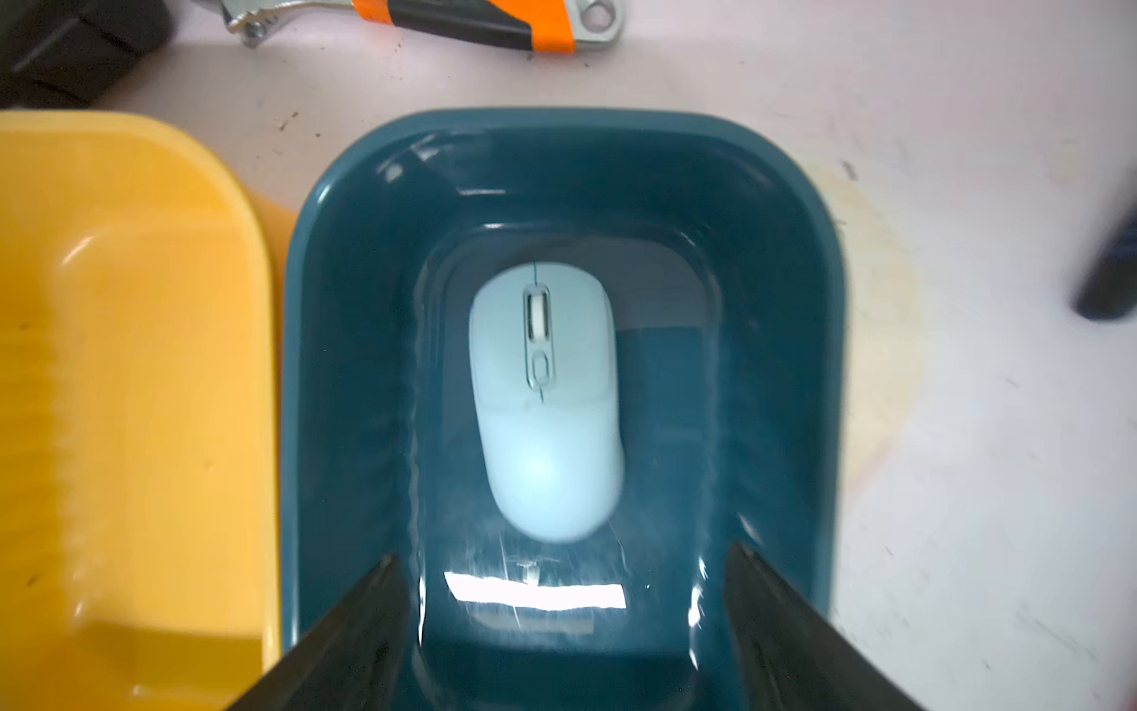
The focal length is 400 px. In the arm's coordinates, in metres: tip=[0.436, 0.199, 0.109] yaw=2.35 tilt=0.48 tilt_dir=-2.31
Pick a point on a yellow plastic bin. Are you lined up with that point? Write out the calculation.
Yellow plastic bin: pixel (140, 598)
Spot straight below the gripper: (569, 495)
Error right in the picture ≈ -0.208 m
Error up in the picture ≈ -0.061 m
Picture right, in the arm's axes = (cos(yaw), sin(yaw)) = (cos(2.35), sin(2.35)) = (-0.703, 0.711)
Picture up, in the arm's axes = (-sin(yaw), cos(yaw)) = (-0.711, -0.703)
Move = error right × picture right + error up × picture up = -0.208 × (-0.703, 0.711) + (-0.061) × (-0.711, -0.703) = (0.190, -0.105) m
Target = tip + move = (0.436, 0.199) + (0.190, -0.105) = (0.626, 0.094) m
Length of the move = √(0.190² + (-0.105)²) = 0.217 m
Lined up (within 0.02 m)? 0.217 ≥ 0.02, so no
